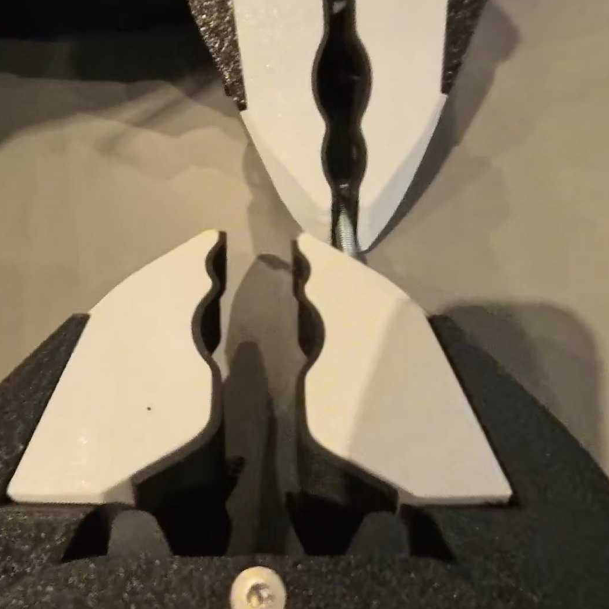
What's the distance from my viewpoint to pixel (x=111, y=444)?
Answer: Roughly 6.7 cm from the viewpoint.
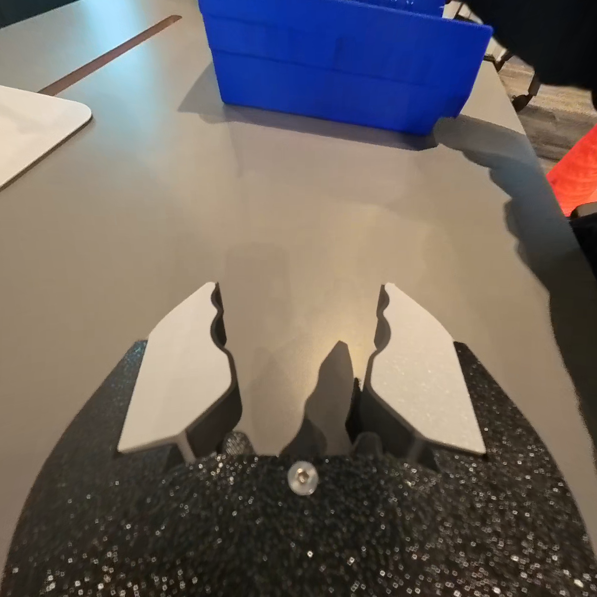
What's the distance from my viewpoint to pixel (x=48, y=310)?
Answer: Roughly 16.7 cm from the viewpoint.
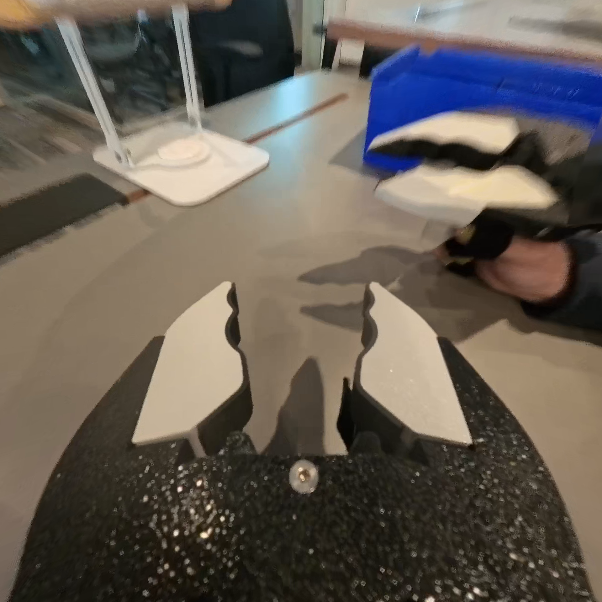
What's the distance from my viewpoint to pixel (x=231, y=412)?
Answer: Roughly 6.9 cm from the viewpoint.
